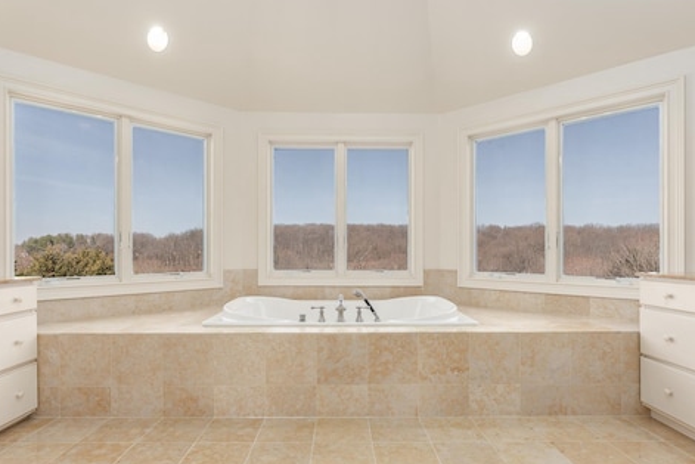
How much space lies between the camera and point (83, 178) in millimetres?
3080

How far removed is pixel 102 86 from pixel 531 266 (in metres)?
3.62

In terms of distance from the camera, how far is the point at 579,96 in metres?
3.14

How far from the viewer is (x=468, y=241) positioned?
12.0ft

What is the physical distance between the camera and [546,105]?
10.8 feet

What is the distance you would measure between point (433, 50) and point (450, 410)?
2.68 m

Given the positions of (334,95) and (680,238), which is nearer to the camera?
(680,238)

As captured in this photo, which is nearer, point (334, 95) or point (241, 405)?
point (241, 405)

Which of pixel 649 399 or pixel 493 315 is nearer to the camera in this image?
pixel 649 399

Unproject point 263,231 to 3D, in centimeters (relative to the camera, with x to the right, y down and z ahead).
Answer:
(-76, 0, 372)

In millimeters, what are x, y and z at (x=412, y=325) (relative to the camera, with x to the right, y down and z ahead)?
(403, 584, 2565)

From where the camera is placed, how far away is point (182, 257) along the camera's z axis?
3.52 m

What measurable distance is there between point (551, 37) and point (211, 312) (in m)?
3.24

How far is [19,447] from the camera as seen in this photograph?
6.68ft

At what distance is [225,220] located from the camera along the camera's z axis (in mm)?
3638

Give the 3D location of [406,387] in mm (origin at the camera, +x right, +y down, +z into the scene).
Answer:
(348, 920, 2426)

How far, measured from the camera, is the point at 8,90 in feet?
8.81

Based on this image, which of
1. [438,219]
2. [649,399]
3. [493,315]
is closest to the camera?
[649,399]

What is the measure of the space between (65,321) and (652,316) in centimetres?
371

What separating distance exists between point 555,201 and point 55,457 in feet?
11.7

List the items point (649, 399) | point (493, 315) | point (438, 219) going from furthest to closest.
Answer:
point (438, 219)
point (493, 315)
point (649, 399)

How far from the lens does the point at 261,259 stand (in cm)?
371

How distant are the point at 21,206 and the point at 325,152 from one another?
7.69 ft
